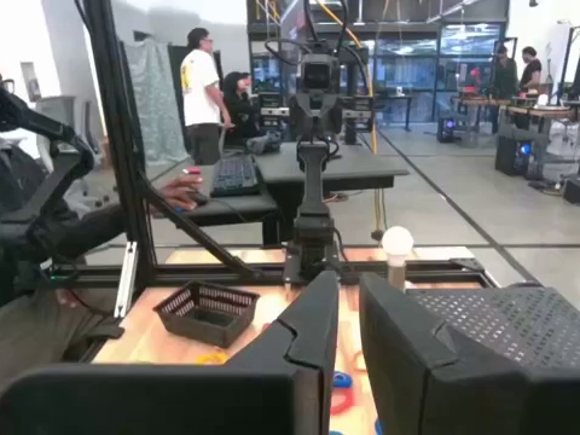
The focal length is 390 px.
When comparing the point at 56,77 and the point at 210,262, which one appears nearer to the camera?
the point at 210,262

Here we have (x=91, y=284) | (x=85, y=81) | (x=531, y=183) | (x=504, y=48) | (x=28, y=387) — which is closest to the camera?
(x=28, y=387)

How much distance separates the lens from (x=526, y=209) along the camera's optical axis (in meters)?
3.272

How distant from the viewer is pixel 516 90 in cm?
454.9

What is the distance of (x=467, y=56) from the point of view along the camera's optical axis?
500.7 centimetres

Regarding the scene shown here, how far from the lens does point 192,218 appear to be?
3.600 feet

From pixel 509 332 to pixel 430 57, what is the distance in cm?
529.0

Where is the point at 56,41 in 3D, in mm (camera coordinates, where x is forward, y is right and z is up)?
(4025, -2297, 1734)

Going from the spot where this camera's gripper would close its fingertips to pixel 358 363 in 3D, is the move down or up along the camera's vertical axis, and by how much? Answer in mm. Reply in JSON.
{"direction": "down", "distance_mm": 208}

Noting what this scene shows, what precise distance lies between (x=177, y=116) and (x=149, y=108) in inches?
12.89

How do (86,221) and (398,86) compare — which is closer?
(86,221)

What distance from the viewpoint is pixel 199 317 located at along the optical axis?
2.418ft

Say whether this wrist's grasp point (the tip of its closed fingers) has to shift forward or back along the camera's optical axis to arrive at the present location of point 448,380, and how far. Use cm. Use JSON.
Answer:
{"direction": "back", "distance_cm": 5.5}

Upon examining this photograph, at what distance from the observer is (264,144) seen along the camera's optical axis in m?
1.373

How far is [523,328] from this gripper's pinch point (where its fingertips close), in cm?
61.8

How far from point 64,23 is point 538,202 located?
4.922 meters

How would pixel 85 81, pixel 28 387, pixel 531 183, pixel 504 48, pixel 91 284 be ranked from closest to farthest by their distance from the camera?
pixel 28 387 < pixel 91 284 < pixel 531 183 < pixel 85 81 < pixel 504 48

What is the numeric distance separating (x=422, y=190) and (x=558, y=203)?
1234mm

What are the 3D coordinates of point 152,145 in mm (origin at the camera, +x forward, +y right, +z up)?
(4905, -1659, 874)

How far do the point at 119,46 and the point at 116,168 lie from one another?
0.219 m

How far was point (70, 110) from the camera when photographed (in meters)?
3.208

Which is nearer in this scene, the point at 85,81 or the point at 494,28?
the point at 85,81

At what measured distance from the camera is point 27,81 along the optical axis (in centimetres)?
387.5

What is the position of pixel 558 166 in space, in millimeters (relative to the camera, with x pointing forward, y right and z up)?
(4134, 3001, 573)

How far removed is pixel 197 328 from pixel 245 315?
0.268 feet

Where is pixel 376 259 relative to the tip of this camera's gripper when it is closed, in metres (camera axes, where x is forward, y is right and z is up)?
(0.781, 0.181, -0.077)

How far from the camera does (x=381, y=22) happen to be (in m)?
4.914
